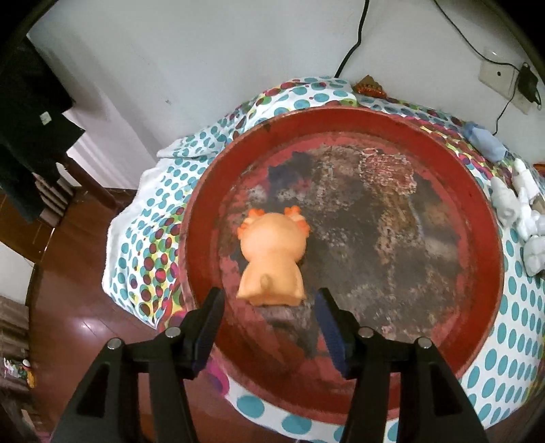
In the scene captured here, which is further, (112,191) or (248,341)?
(112,191)

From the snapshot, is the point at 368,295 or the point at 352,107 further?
the point at 352,107

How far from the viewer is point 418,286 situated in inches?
5.97

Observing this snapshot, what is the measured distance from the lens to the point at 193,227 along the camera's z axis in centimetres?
18.4

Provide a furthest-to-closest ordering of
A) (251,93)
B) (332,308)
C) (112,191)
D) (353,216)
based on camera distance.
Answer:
(112,191) > (251,93) > (353,216) > (332,308)

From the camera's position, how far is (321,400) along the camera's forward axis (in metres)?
0.115

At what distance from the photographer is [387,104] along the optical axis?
0.906ft

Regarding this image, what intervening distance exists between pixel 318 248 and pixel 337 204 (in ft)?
0.170

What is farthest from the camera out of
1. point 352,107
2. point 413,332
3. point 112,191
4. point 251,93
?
point 112,191

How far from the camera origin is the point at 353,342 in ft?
0.227

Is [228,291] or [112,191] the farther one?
[112,191]

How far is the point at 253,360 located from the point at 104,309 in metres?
1.242

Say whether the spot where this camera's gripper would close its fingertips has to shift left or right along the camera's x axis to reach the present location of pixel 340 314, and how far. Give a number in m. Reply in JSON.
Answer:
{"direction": "right", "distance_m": 0.033}

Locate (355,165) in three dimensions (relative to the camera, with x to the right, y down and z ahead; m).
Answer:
(0.101, -0.082, 0.222)

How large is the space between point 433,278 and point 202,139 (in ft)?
1.845

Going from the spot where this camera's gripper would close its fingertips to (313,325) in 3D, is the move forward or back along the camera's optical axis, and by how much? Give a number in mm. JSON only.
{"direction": "forward", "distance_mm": 27}

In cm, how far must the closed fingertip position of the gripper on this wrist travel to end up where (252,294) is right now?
1.4

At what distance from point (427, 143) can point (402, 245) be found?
0.144 metres

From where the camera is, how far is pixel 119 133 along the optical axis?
611mm

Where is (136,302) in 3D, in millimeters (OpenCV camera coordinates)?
(-254, 128, 329)

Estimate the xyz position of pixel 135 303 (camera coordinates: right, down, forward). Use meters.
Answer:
(-0.262, 0.133, 0.335)

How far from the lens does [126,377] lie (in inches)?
1.95

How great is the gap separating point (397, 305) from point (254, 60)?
46.5 centimetres

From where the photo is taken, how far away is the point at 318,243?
0.189 meters

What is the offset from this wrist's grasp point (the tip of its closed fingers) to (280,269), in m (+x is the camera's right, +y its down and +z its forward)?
(0.008, -0.012, 0.009)

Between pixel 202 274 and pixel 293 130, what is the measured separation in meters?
0.202

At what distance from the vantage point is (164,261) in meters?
0.334
